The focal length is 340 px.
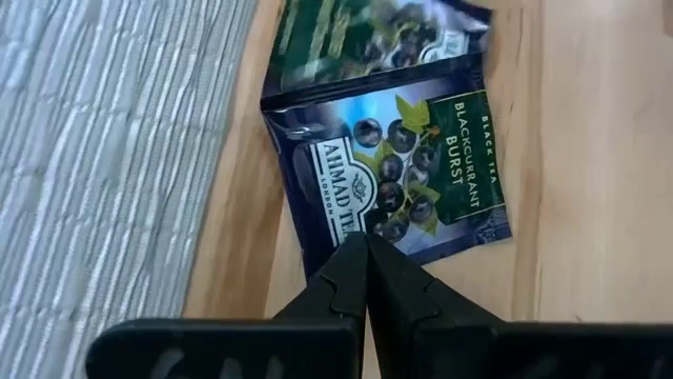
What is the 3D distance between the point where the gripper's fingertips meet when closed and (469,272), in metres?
0.034

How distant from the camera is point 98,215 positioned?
0.287 feet

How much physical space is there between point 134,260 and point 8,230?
0.029m

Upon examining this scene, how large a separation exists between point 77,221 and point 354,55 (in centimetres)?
8.9

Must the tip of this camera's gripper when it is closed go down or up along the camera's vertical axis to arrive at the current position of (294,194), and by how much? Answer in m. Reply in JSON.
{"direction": "up", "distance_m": 0.018}

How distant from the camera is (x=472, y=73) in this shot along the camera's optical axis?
113 millimetres

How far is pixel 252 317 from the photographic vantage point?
0.095m

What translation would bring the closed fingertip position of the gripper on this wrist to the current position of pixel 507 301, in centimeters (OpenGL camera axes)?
(4.7, -1.8, -0.6)

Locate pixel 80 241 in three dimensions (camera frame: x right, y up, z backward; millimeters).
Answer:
(-66, -13, -86)

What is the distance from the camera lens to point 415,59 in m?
0.108

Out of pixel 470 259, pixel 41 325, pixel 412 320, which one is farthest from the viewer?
pixel 470 259

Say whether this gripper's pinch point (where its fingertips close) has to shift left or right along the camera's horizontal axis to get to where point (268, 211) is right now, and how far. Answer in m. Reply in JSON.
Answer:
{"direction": "left", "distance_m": 0.030}

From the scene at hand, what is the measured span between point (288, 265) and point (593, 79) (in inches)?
5.47

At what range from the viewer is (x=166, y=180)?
0.092 m

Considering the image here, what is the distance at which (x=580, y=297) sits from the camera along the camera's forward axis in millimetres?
124

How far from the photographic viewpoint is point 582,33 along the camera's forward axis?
0.136 m

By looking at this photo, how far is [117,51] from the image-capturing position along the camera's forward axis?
0.092 m

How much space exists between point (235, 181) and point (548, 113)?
0.381ft

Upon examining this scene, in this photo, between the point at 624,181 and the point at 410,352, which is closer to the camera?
the point at 410,352

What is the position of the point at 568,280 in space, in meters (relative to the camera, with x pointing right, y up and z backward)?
(0.084, -0.032, -0.123)

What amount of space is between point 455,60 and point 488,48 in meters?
0.021

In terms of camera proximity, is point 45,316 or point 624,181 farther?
point 624,181

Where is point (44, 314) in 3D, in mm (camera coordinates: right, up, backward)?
(-72, -30, -83)

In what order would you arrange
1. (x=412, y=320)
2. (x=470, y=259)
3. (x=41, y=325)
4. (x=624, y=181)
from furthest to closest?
1. (x=624, y=181)
2. (x=470, y=259)
3. (x=41, y=325)
4. (x=412, y=320)

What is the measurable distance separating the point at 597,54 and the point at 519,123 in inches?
2.02

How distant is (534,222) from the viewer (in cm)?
12.2

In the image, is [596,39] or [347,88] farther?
[596,39]
